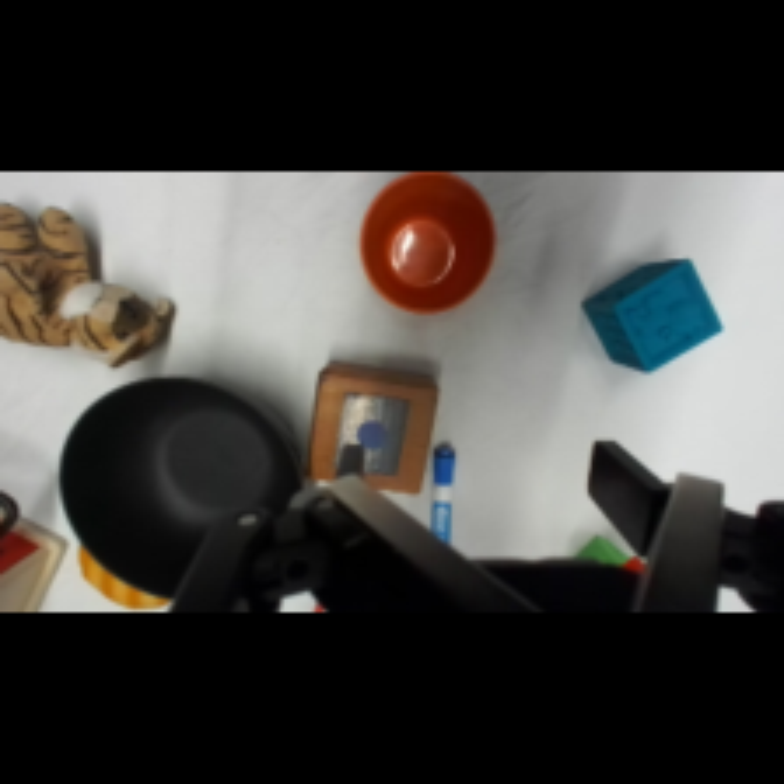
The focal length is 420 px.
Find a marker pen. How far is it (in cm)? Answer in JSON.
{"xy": [446, 460], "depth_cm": 34.5}
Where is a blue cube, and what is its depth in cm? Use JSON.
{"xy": [656, 313], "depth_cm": 28.1}
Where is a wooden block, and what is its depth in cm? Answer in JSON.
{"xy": [404, 407], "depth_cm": 31.2}
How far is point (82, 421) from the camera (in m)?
0.291
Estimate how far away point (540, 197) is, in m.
0.314
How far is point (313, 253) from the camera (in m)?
0.324
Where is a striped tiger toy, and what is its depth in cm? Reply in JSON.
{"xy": [50, 295], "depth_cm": 29.4}
